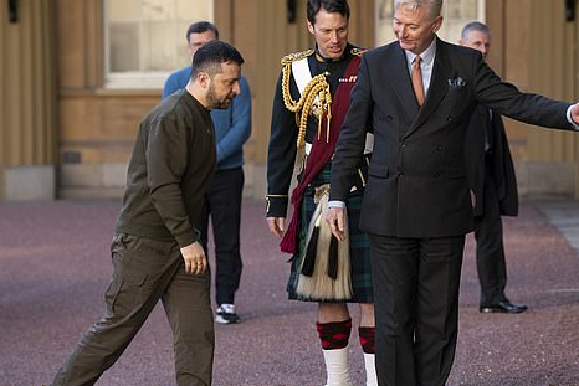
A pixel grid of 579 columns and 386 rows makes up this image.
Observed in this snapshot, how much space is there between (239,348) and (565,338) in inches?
70.8

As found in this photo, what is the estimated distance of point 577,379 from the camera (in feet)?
38.0

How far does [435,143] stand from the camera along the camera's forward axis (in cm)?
965

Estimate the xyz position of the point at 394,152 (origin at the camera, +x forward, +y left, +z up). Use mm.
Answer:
(9702, -413, 161)

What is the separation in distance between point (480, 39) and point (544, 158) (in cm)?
1502

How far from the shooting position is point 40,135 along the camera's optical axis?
30154 mm

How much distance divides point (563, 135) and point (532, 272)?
1086 centimetres

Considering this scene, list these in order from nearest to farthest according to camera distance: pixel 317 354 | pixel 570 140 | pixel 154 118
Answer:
pixel 154 118, pixel 317 354, pixel 570 140

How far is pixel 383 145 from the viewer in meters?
9.78

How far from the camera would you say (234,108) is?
608 inches

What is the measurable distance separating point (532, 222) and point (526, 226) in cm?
68

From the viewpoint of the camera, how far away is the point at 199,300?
9.59m

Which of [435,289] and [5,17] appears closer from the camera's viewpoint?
[435,289]

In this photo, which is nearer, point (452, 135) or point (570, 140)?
point (452, 135)

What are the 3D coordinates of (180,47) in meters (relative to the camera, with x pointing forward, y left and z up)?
(30.81, 1.36, 1.81)

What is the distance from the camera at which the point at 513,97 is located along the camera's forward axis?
9.68 meters

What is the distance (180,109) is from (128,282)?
0.71 m

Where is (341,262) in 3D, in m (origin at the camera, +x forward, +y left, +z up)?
(10.31, -0.22, -0.29)

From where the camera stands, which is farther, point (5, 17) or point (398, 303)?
point (5, 17)

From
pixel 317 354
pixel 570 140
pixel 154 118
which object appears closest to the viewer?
pixel 154 118

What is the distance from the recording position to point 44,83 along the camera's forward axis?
30111 mm

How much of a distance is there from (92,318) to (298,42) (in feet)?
47.9

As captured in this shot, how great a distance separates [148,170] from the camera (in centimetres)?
933
